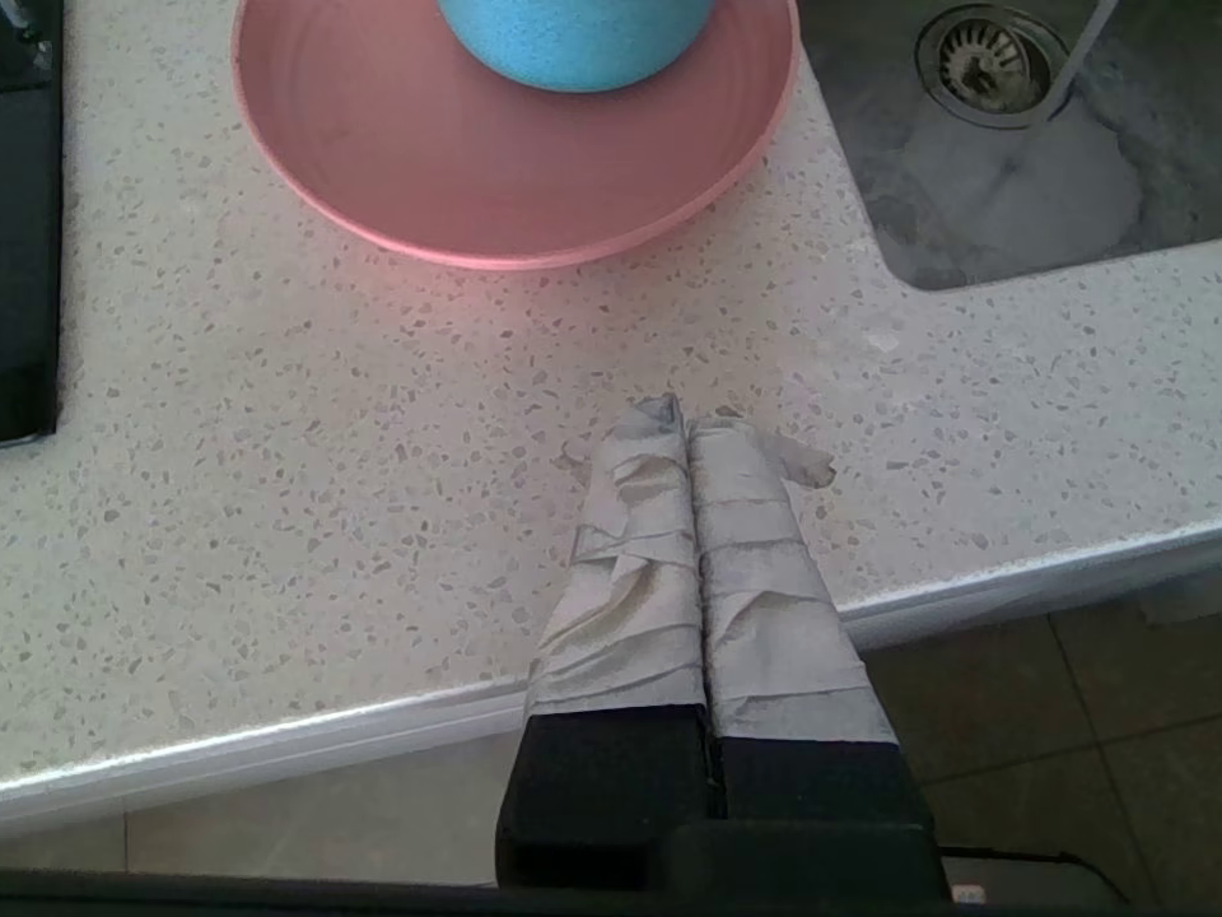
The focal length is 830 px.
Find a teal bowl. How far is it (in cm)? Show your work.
Location: (568, 46)
Edge pixels: (463, 46), (688, 46)
Size in pixels = 688 - 463 = 225 px
Actual size ~ 7.8 cm
Distance = focal length * actual size / size in pixels = 830 * 7.8 / 225 = 28.8 cm
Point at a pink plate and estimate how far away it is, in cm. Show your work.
Location: (488, 173)
Edge pixels: (255, 135), (772, 135)
Size in pixels = 772 - 255 = 517 px
Actual size ~ 16.5 cm
Distance = focal length * actual size / size in pixels = 830 * 16.5 / 517 = 26.5 cm
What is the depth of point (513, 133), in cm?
29.8
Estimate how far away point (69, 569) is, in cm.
25.4
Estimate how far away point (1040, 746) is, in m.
0.86
